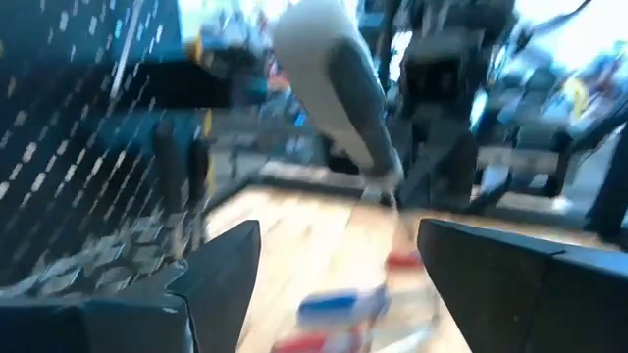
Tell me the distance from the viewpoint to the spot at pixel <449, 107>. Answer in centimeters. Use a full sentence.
The spot at pixel <449, 107> lies at roughly 24.2 centimeters from the camera.

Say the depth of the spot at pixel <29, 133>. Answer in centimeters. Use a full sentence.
The range from the camera to the spot at pixel <29, 133> is 25.3 centimeters.

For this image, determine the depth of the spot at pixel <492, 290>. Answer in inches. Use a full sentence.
The spot at pixel <492, 290> appears at a camera distance of 2.9 inches.

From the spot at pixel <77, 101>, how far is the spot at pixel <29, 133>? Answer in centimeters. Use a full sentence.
The 3D distance between the spot at pixel <77, 101> and the spot at pixel <29, 133> comes to 4.7 centimeters.

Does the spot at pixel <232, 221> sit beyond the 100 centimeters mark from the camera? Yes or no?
no

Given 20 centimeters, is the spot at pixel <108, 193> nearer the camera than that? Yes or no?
no

